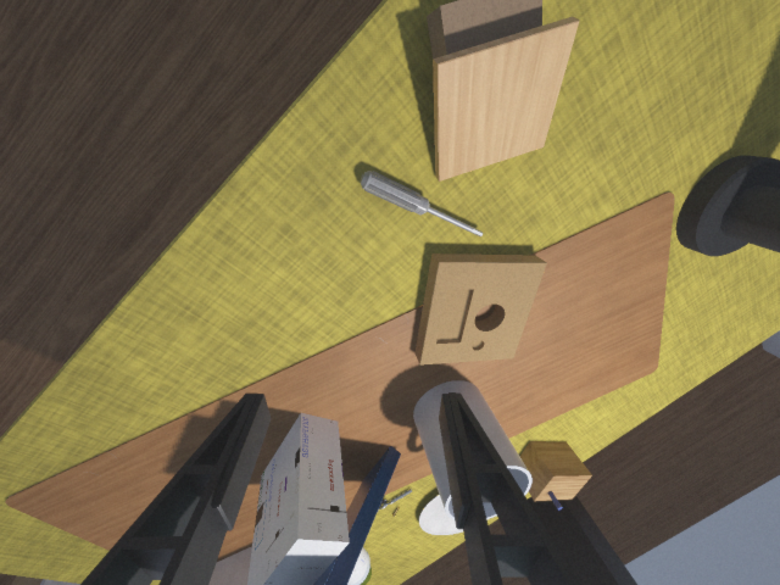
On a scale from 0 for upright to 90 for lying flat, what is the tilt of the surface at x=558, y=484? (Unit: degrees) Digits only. 90
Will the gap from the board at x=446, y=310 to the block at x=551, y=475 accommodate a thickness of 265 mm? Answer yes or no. No.
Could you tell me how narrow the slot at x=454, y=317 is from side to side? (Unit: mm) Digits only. 24
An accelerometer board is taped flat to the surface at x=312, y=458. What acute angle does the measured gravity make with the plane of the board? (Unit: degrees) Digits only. 0
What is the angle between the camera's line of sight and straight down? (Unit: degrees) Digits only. 32
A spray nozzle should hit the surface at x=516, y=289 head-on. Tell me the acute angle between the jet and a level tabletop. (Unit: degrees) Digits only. 90
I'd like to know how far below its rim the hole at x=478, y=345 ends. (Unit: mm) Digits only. 4
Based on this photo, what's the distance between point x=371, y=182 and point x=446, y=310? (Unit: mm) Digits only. 127
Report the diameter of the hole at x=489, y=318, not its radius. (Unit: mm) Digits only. 29
